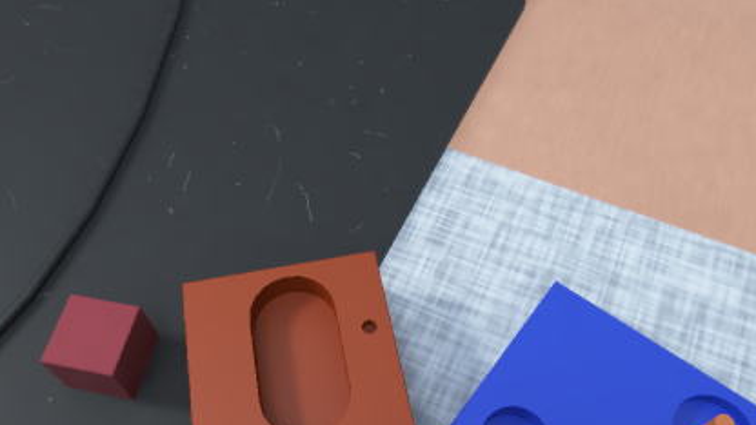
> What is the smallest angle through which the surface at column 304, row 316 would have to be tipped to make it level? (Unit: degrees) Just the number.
0
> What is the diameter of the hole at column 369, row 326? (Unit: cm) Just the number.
0.6
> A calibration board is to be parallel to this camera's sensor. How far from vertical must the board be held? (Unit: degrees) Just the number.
57
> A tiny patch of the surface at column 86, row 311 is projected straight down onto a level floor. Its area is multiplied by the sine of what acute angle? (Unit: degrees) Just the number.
90
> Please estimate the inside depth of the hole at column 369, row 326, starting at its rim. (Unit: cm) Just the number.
0.5
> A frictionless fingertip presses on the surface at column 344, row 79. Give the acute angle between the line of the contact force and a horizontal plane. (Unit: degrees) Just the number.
90
